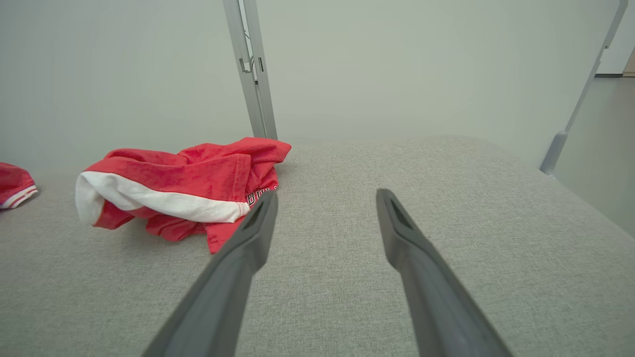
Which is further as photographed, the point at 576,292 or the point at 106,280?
the point at 106,280

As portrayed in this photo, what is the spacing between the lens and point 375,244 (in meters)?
0.264

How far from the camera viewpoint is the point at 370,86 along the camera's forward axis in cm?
71.7

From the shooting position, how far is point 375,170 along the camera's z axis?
388 millimetres

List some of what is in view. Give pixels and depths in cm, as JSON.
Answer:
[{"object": "red garment", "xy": [188, 188], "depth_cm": 26.4}]

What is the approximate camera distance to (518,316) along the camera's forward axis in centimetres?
20.1

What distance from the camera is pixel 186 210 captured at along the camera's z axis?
0.250m

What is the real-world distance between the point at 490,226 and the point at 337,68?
1.866 ft

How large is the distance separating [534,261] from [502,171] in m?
0.182

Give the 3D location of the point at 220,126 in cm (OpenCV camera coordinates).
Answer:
(-30.8, -16.4, 77.7)

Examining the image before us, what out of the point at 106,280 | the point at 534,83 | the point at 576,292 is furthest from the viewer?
the point at 534,83

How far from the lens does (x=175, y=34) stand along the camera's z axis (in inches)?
25.21

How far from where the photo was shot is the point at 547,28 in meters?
0.635

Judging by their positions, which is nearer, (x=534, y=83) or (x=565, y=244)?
(x=565, y=244)

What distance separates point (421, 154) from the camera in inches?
16.89

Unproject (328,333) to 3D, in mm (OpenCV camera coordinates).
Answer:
(8, 126, 198)

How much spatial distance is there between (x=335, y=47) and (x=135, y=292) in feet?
2.213

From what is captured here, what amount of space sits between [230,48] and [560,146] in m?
1.105
